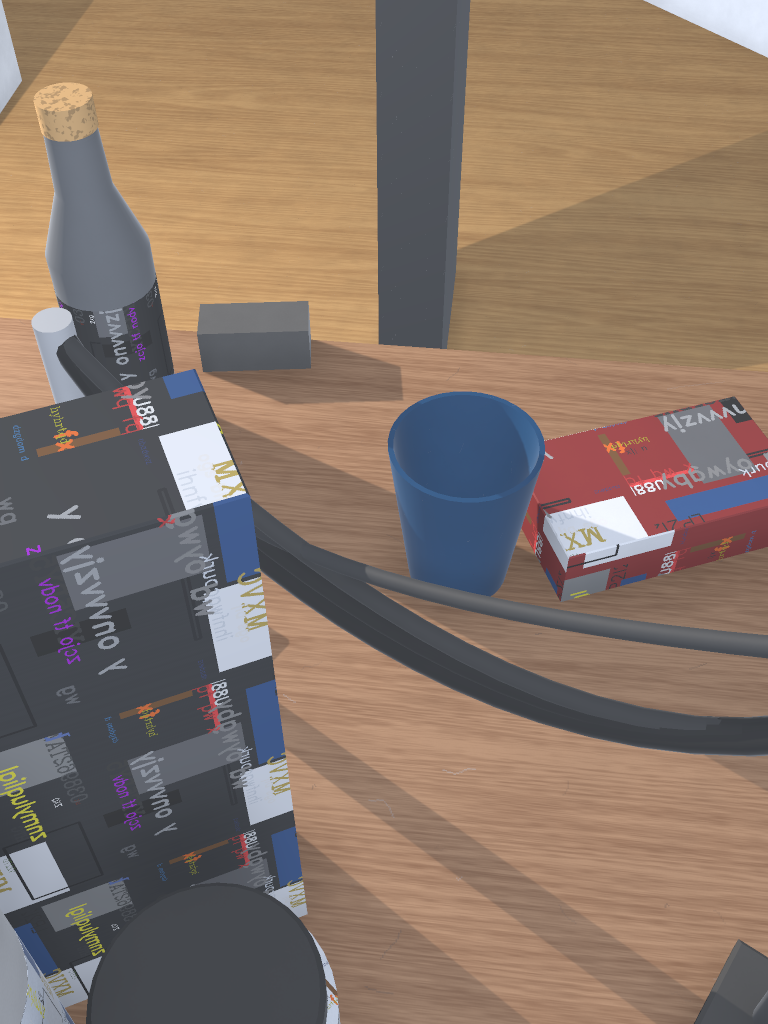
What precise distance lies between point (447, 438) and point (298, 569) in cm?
18.6

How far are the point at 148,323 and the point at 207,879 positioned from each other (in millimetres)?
343

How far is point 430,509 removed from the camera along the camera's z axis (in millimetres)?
579

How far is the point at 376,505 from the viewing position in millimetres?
703

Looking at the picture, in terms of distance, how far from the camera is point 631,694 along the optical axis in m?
0.61

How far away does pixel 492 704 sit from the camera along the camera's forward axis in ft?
1.46

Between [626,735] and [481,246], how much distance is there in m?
2.00

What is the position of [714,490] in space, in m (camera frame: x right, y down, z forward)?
(0.193, -0.013, 0.654)

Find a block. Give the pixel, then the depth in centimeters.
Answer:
(254, 336), 76.6 centimeters

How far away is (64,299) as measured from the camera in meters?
0.65

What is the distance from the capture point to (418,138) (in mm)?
1568

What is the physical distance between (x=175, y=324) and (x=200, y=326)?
1.42 m

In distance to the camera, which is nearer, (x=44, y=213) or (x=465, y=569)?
(x=465, y=569)

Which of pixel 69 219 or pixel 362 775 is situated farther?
pixel 69 219

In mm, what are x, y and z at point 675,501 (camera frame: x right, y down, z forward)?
(168, -6, 649)

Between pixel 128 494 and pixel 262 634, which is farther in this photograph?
pixel 262 634

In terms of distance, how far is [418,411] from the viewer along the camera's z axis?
61.5 centimetres

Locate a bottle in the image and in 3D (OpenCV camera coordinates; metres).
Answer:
(99,245), at (-0.158, -0.148, 0.624)

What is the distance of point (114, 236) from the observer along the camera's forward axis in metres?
0.63
